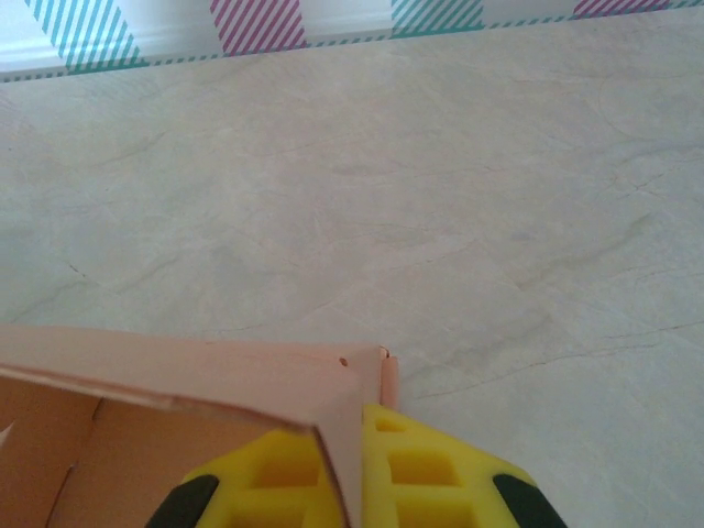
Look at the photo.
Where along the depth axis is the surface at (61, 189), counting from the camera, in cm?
32.4 cm
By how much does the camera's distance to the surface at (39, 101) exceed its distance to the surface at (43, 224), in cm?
10.9 cm
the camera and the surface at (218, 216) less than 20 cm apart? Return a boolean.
False
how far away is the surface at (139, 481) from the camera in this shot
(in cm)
18.9 cm
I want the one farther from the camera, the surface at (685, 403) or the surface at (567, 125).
The surface at (567, 125)
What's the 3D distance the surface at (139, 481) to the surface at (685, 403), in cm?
24.1 cm
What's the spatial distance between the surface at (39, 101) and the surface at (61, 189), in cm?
15.4 cm
